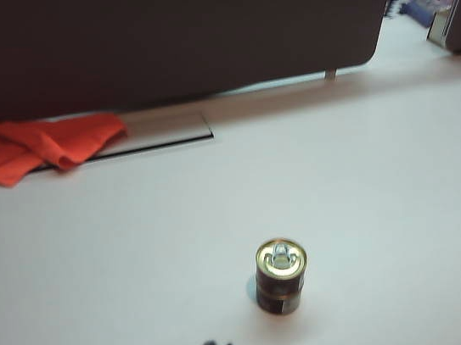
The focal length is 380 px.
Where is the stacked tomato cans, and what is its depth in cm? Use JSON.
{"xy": [279, 276], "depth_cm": 39.0}
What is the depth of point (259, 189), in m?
0.59
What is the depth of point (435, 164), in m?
0.65
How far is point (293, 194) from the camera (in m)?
0.59
